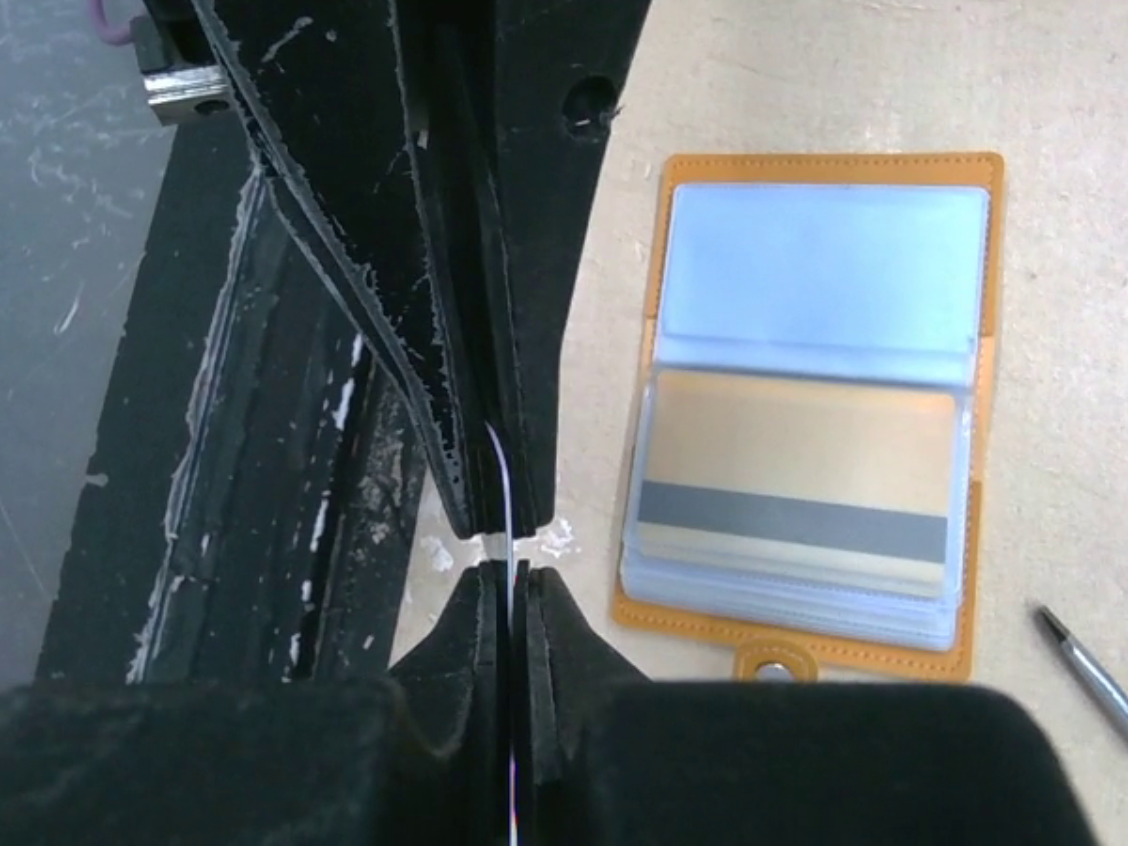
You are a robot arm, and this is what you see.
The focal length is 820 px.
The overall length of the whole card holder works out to 6.0 inches.
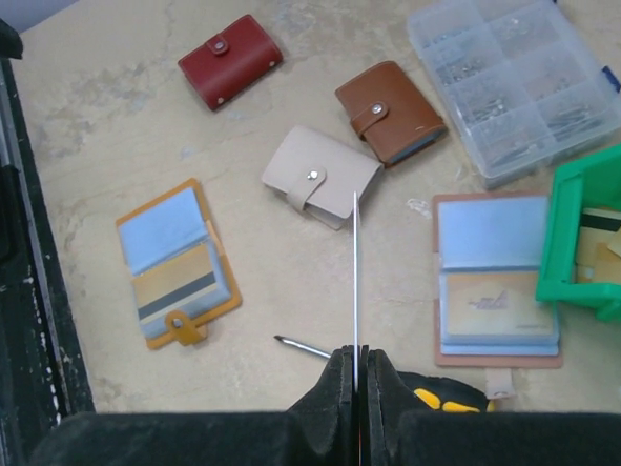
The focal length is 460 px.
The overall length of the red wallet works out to 4.1 inches.
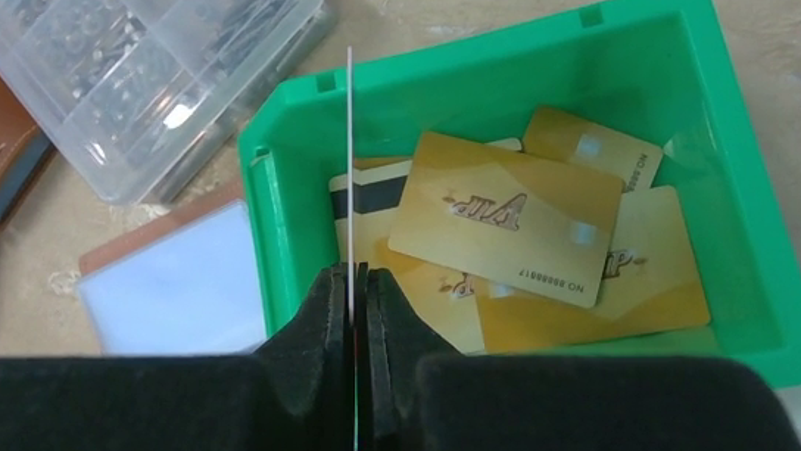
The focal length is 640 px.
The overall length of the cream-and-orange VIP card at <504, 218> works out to 3.3 inches.
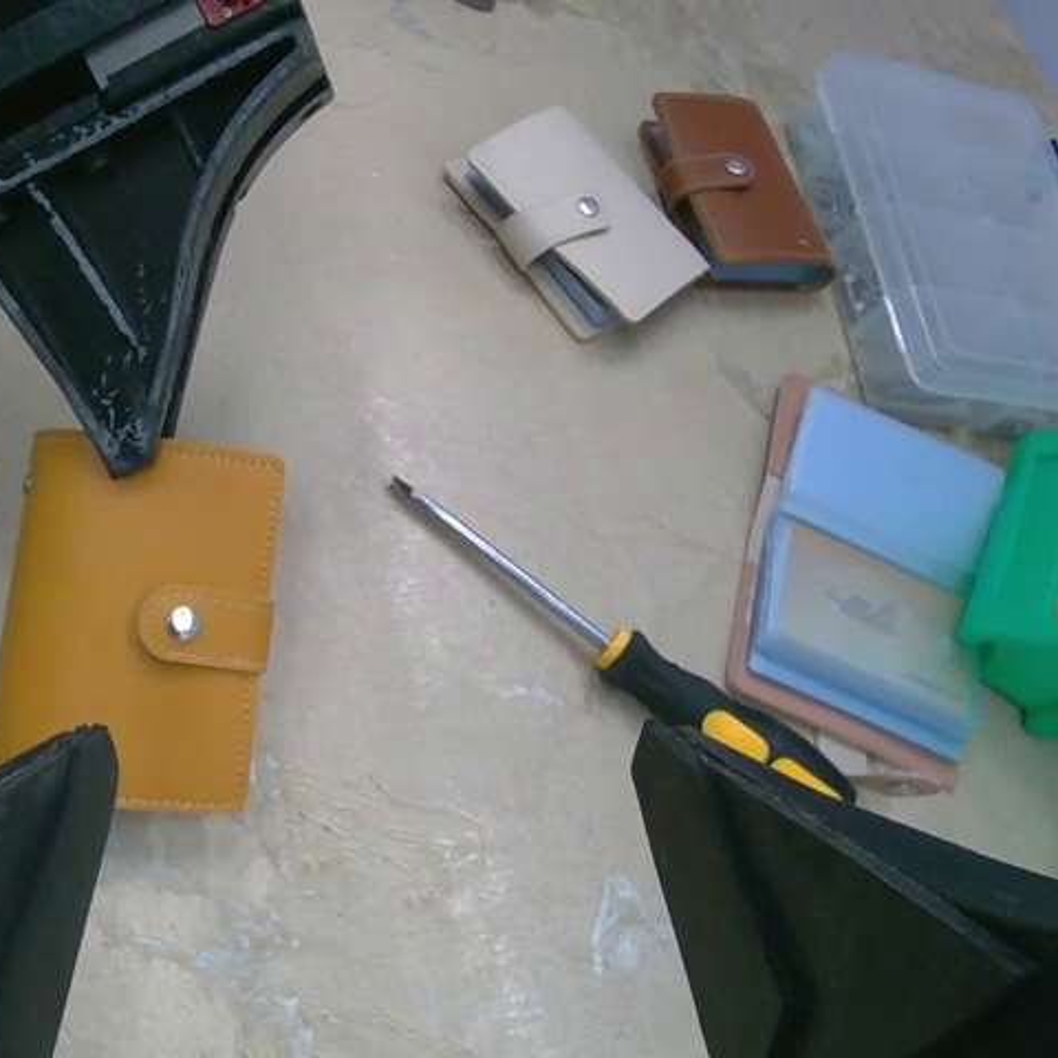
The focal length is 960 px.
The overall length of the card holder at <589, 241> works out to 4.1 inches.
